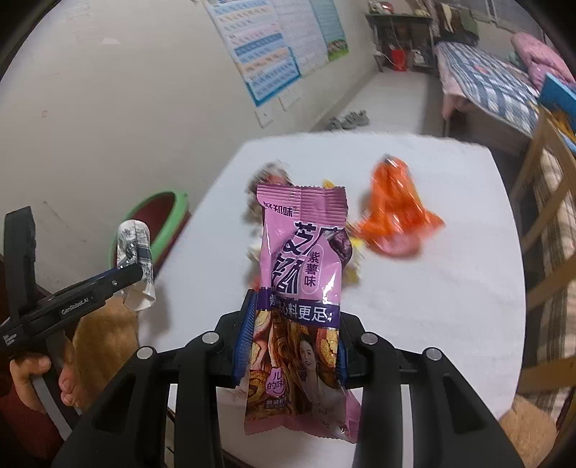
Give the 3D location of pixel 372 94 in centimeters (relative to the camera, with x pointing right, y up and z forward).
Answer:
(67.7, 119.8, 139.1)

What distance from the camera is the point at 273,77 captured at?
792 millimetres

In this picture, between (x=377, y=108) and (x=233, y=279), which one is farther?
(x=377, y=108)

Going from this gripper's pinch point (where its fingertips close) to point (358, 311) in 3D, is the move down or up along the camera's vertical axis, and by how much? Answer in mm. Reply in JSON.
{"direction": "down", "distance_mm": 35}

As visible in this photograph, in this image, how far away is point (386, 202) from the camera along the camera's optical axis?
23.3cm

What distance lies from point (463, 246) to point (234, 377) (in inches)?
10.72

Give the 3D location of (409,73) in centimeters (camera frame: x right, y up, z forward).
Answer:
(126.8, 178.2, 154.7)

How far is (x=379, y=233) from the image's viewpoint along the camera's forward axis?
0.773 feet

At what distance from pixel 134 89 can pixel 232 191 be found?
48.1cm

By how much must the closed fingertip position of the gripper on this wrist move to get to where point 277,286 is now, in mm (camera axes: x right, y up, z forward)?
(-6, 19, -41)

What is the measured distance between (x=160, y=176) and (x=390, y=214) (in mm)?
654

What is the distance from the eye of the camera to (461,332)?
0.522ft

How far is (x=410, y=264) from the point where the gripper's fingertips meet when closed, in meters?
0.164

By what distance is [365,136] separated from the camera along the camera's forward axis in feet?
1.187

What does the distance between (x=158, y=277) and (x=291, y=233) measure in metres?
0.342

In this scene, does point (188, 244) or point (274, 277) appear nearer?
point (274, 277)

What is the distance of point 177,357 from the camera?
68 millimetres

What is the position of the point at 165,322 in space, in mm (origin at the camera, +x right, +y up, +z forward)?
(-187, -120, 282)

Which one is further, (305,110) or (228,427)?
(305,110)

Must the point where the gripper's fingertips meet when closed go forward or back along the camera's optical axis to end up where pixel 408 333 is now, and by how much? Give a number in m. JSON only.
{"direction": "forward", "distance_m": 0.054}

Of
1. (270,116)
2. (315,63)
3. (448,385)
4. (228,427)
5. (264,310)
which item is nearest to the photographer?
(448,385)

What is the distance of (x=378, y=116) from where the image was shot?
118.0cm

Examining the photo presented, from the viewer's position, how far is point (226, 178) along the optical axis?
428 mm

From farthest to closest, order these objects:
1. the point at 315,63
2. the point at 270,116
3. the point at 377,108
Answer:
the point at 377,108 > the point at 315,63 > the point at 270,116

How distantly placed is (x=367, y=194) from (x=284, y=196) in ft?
0.757

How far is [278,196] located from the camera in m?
0.097

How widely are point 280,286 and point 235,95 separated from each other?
2.828 ft
